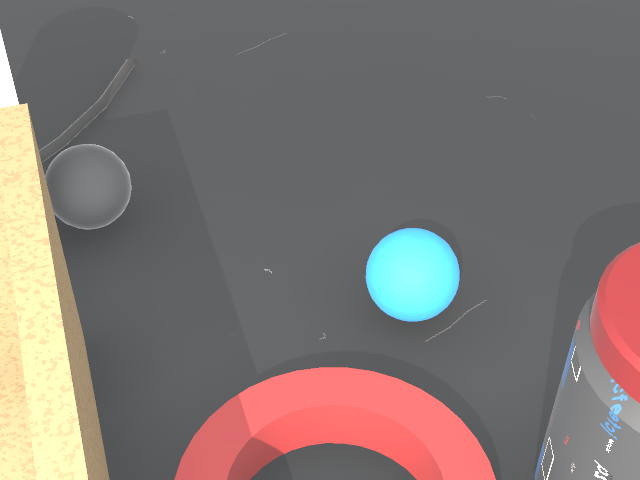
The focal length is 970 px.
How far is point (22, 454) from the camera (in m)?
0.36
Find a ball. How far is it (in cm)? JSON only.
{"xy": [412, 274], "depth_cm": 39.2}
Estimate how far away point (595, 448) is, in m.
0.29
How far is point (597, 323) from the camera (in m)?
0.28
